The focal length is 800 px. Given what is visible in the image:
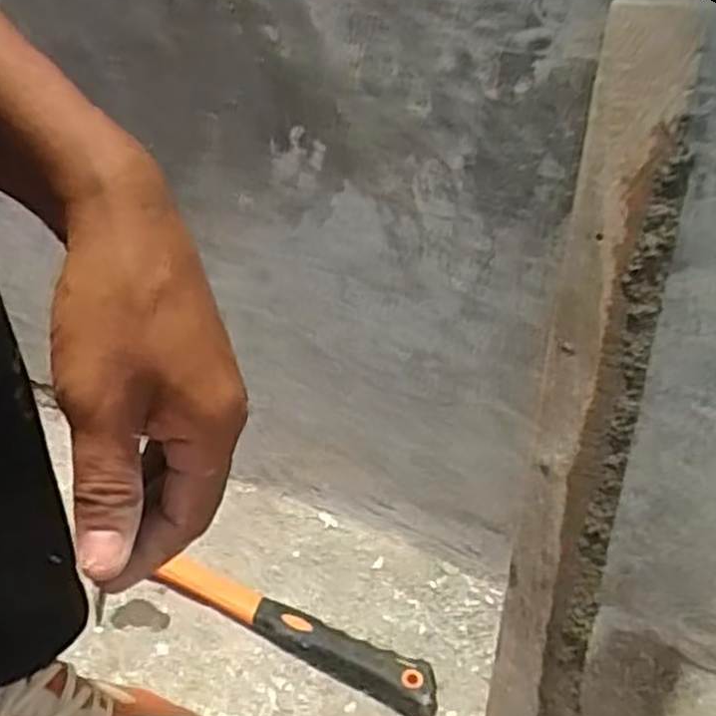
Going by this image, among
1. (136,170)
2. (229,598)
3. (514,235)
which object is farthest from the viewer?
(229,598)

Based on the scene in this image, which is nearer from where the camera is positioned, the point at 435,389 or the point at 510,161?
the point at 510,161

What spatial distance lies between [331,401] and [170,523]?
0.321 m

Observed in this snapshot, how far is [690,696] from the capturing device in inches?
22.32

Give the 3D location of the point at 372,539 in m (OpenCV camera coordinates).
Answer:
(0.012, 0.154, 0.666)

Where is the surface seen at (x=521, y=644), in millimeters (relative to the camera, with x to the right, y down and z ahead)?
(98, 171, 468)

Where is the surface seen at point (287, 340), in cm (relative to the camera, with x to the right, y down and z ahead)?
(-5.5, -1.3, 62.1)

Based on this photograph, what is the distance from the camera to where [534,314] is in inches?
20.27

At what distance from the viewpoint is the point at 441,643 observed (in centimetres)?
60.0

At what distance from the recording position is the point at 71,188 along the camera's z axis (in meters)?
0.293

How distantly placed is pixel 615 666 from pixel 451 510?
16.7cm

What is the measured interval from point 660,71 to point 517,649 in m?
0.328

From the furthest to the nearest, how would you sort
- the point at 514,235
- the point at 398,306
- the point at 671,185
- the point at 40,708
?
the point at 398,306
the point at 514,235
the point at 40,708
the point at 671,185

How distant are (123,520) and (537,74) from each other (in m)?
0.330

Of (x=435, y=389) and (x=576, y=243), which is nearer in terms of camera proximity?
(x=576, y=243)

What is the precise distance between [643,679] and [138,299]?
0.484 metres

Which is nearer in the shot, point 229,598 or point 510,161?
point 510,161

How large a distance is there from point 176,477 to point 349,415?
1.048 feet

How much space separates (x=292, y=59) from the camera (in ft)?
1.674

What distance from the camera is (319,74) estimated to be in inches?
20.14

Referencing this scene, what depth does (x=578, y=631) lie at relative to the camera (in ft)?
1.452

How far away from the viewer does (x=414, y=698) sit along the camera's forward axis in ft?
1.775

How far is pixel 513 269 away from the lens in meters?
0.512
